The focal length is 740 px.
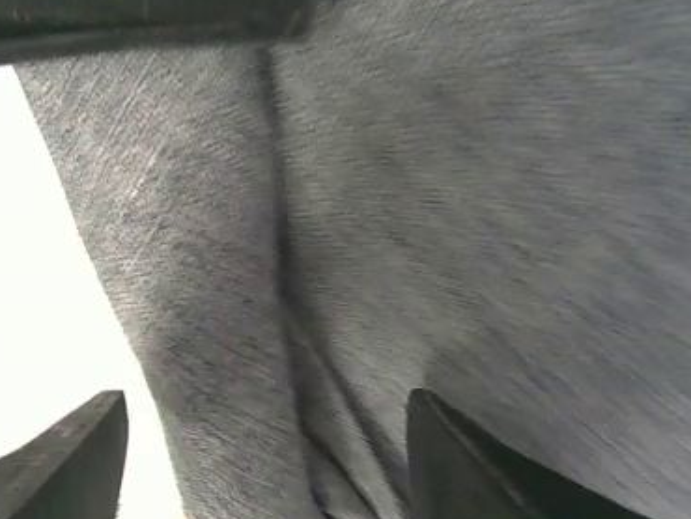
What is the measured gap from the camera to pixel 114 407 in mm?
130

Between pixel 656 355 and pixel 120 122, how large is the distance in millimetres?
103

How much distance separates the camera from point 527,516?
0.084 meters

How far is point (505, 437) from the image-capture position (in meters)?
0.153

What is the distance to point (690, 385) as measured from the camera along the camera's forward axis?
12.7 cm

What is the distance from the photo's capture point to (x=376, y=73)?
0.131 metres

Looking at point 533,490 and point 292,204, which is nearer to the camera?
point 533,490

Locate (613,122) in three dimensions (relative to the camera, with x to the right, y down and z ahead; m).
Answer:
(0.039, -0.020, 0.115)

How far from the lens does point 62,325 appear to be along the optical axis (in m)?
0.226

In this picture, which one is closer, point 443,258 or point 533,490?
point 533,490

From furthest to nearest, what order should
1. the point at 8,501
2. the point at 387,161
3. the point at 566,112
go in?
the point at 387,161 > the point at 566,112 > the point at 8,501

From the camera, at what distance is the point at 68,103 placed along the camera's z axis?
0.134 metres

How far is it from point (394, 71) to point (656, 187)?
0.150 ft

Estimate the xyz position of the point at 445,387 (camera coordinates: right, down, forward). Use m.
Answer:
(0.021, 0.027, 0.156)

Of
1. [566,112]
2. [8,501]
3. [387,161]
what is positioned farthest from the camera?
[387,161]

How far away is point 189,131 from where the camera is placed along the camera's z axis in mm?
136

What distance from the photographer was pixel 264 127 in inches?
5.64

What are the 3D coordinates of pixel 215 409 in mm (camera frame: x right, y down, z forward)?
(-28, 32, 155)

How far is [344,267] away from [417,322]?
1.9 centimetres

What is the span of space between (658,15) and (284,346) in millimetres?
95

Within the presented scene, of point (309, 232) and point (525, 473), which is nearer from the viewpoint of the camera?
point (525, 473)

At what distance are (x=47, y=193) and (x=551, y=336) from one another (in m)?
0.138
